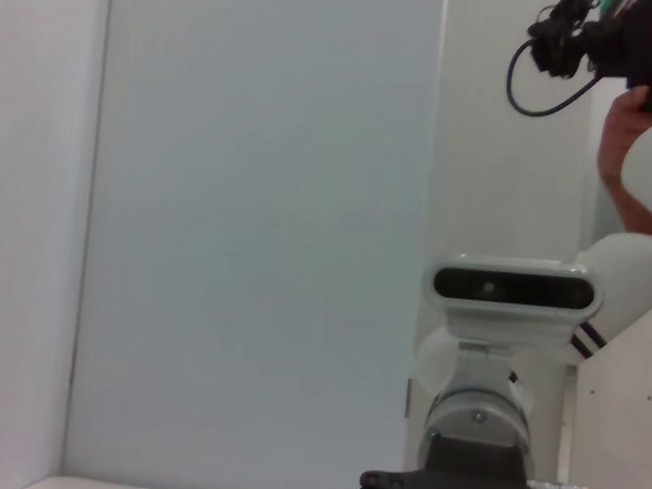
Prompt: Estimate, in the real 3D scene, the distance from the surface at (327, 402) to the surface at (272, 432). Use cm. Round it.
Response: approx. 7 cm

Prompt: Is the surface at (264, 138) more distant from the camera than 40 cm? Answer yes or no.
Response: yes

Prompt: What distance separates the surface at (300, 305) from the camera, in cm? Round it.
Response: approx. 82 cm

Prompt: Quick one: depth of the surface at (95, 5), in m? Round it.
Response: approx. 0.82 m

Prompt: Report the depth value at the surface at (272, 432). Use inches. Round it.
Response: approx. 32 in

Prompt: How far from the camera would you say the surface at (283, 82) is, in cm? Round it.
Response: approx. 82 cm

